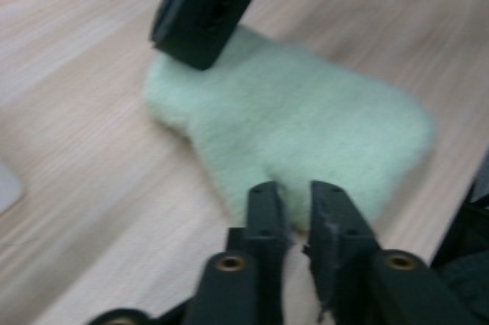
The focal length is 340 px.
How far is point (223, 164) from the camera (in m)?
0.11
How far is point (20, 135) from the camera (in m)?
0.15
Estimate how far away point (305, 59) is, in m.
0.14
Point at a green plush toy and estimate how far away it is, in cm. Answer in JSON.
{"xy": [287, 119], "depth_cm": 13.3}
